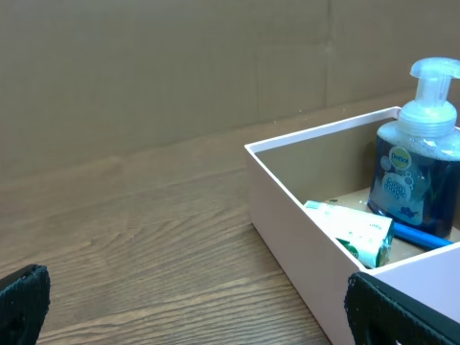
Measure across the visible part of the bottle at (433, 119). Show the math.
Real span ≈ 15.6 cm
Endpoints: (401, 222), (452, 59)
Span in the image = √((452 - 401)² + (222 - 59)²) = 171 px
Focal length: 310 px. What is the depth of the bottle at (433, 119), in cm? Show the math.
Distance = focal length × real span / span in the image = 310 × 15.6 / 171 = 28.3 cm
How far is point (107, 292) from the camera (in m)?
0.319
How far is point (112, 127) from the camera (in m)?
0.590
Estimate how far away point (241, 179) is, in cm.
46.4
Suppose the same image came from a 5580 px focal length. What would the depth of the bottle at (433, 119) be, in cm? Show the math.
Distance = focal length × real span / span in the image = 5580 × 15.6 / 171 = 509.1 cm
